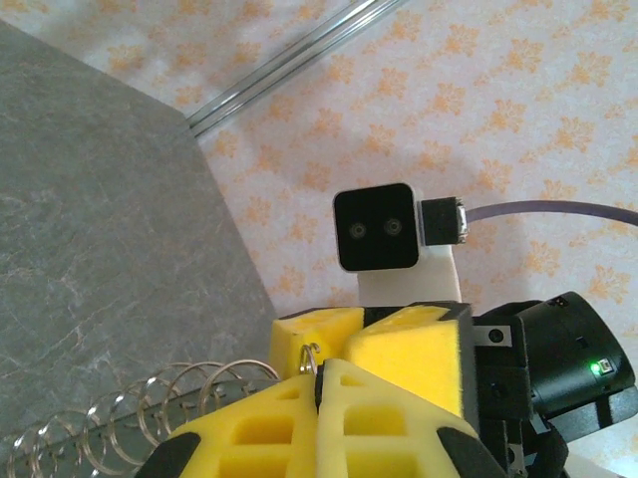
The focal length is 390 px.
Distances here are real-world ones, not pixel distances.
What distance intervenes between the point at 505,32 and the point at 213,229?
541 millimetres

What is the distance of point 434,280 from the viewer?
0.184 metres

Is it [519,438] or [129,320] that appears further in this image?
[129,320]

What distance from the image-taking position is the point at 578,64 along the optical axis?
567 millimetres

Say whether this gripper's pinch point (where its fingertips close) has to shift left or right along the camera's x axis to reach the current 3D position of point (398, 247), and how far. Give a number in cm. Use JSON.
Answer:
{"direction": "right", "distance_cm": 3.9}

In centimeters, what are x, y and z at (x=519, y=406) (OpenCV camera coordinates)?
(7.9, 6.4, 15.0)

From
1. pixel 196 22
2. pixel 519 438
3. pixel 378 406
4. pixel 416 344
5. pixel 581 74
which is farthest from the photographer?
pixel 581 74

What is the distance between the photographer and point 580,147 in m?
0.565

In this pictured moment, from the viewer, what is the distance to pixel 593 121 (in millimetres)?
560

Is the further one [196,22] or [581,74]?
[581,74]

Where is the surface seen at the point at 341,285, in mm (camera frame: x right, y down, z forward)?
(46, 77, 668)

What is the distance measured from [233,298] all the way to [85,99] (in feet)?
1.020

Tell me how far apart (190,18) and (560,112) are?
0.543 m

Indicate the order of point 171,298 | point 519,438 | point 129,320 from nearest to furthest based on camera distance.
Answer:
point 519,438
point 129,320
point 171,298

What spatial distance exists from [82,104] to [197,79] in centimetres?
22.5

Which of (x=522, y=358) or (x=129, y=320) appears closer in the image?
(x=522, y=358)

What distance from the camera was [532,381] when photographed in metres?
0.205

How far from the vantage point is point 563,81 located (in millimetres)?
572

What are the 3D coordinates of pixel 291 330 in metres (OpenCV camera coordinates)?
(-0.007, 0.028, 0.120)

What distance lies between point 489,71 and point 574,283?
0.344 metres

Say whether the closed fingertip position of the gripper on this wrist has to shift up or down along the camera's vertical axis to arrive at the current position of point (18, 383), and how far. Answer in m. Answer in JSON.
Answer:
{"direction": "down", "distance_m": 0.061}

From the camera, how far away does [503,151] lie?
23.48 inches

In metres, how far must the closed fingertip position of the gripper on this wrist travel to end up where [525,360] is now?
0.107

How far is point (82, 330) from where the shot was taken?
31.7 centimetres

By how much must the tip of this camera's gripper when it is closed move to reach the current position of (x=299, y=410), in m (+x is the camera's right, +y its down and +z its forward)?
(-0.004, -0.004, -0.023)

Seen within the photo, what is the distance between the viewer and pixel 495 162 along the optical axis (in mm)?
600

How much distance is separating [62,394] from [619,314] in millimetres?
670
